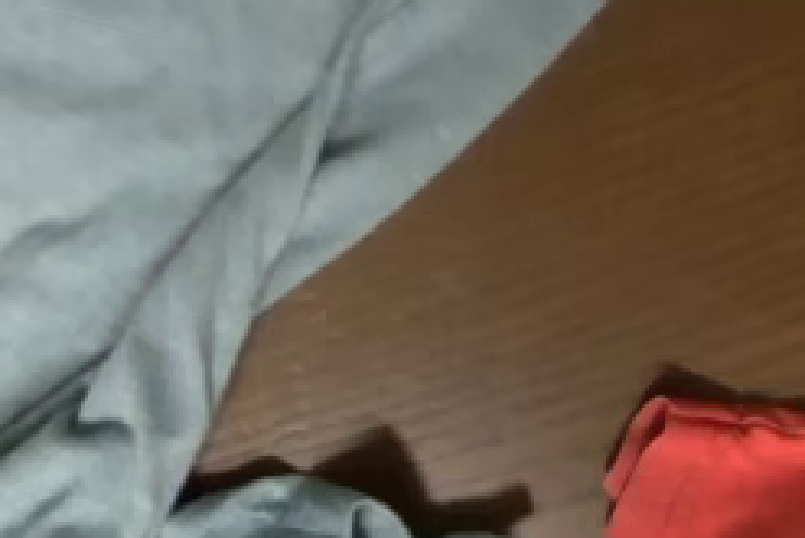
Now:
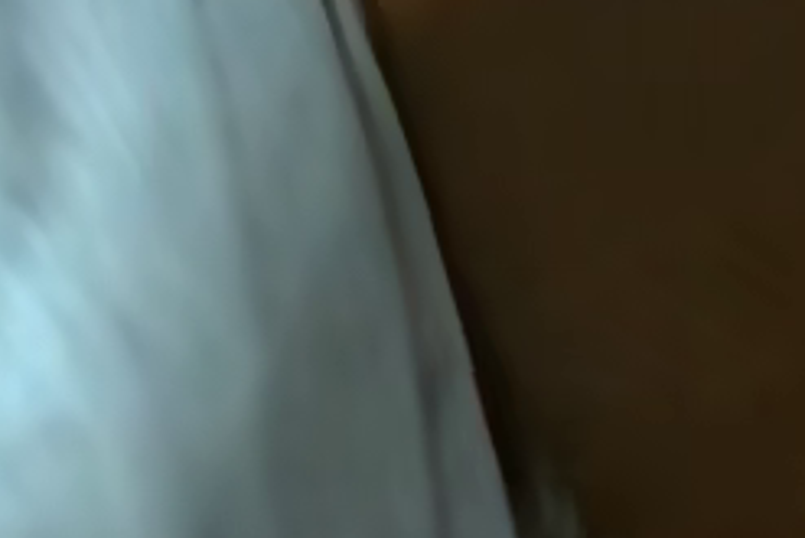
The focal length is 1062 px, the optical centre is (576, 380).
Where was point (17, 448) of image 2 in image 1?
[266, 33]
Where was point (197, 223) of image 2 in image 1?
out of view
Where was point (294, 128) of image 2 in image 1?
out of view
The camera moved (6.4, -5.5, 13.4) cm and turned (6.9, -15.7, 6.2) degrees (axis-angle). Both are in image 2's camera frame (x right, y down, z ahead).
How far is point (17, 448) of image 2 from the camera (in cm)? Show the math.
Same point in image 1: (266, 33)
Lens distortion: small
Corrected for the turn = (266, 33) rotated by (-6.9, 15.7, -6.2) degrees = (544, 199)
Shift in x = 544 - 17 = 527 px
Pixels from centre = 544 - 576 = -32 px
Depth = (focal length · move right - pixels from centre · move ahead) / shift = (1062 · 6.4 - (-32) · 13.4) / 527 = (6796.8 - (-428.8)) / 527 = 7225.6 / 527 = 13.7 cm
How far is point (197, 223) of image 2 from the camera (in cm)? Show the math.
Same point in image 1: out of view, so can't triangulate
Depth by eye ≈ 13.0 cm
